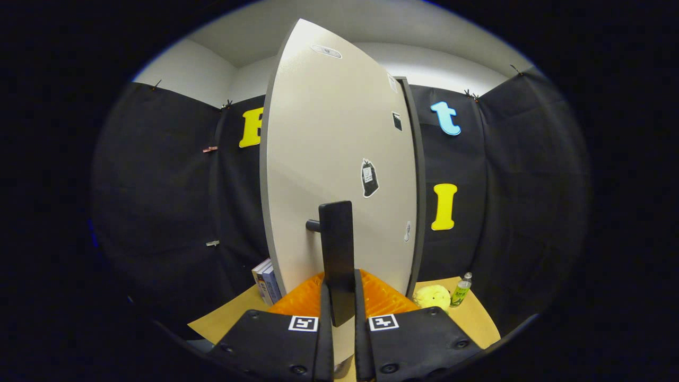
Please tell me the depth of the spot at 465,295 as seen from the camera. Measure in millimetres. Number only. 468
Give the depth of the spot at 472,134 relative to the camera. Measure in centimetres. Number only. 78.9
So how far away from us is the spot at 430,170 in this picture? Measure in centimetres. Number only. 84.4
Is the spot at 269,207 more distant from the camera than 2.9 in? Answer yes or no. yes
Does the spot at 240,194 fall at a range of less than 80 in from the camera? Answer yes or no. yes
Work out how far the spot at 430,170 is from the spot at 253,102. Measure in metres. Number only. 1.205
